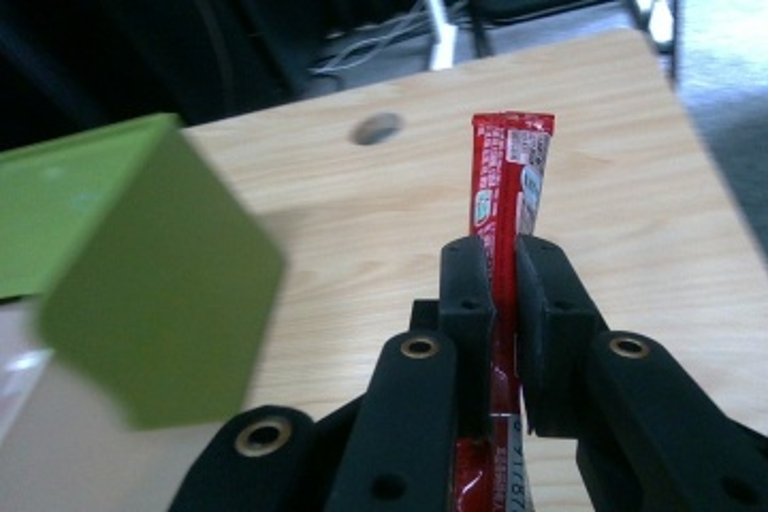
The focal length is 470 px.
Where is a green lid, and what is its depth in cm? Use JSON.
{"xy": [137, 278], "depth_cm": 21.1}
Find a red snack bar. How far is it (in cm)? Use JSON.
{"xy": [506, 201], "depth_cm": 10.9}
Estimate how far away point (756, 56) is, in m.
1.277
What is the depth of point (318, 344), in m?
0.286
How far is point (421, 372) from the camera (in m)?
0.066
